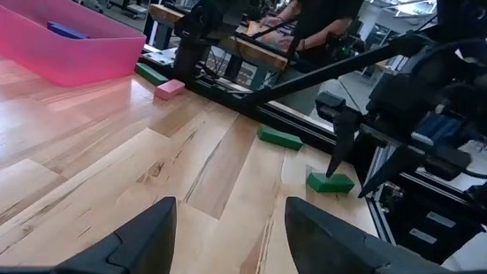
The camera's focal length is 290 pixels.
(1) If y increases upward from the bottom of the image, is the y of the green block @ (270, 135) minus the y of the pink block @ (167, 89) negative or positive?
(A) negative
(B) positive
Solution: (A)
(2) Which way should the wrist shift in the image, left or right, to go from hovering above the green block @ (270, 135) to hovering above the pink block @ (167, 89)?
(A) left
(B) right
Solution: (A)
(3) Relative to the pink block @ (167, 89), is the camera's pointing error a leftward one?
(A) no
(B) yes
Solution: (A)
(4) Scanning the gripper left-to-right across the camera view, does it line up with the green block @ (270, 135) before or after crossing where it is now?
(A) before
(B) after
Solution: (B)
